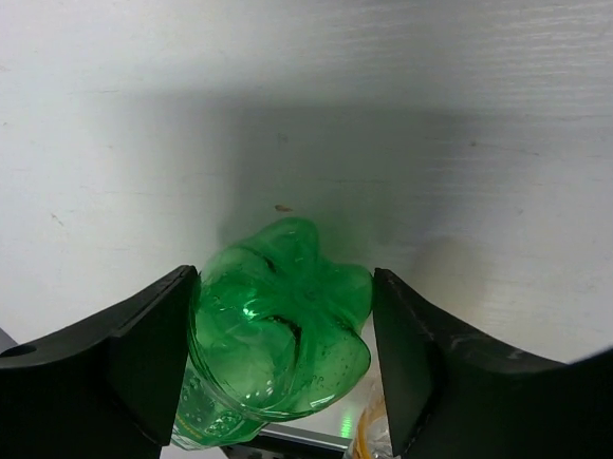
What's the camera's distance to the surface at (x=113, y=62) (cm)? A rough figure will do.
=> Around 13cm
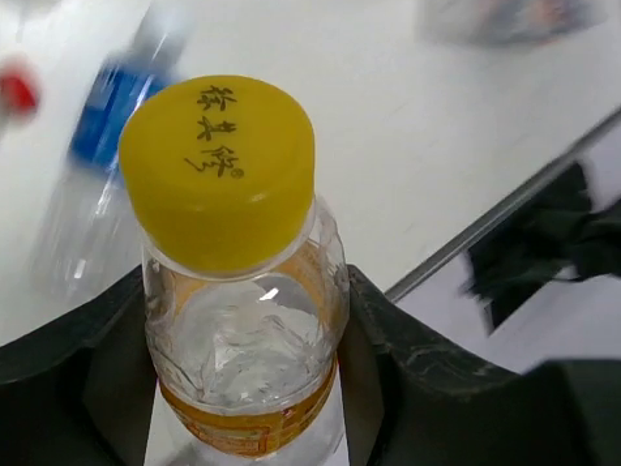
What's the camera's distance to the surface at (x=573, y=205) (cm)? A rough figure will do.
=> Around 64cm
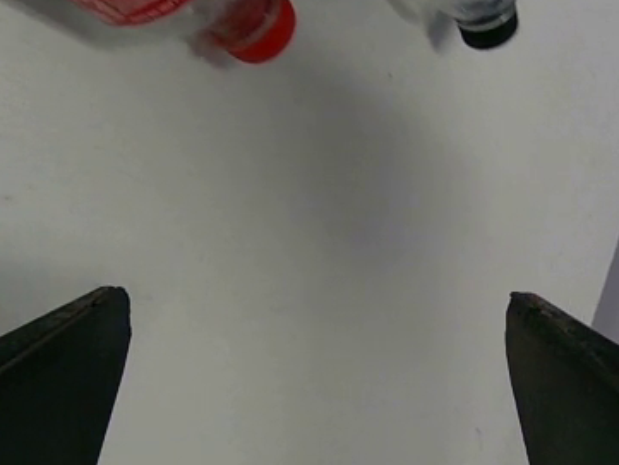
What's the camera's distance to the surface at (x=552, y=436) (cm)? A rough figure will do.
=> Around 11cm
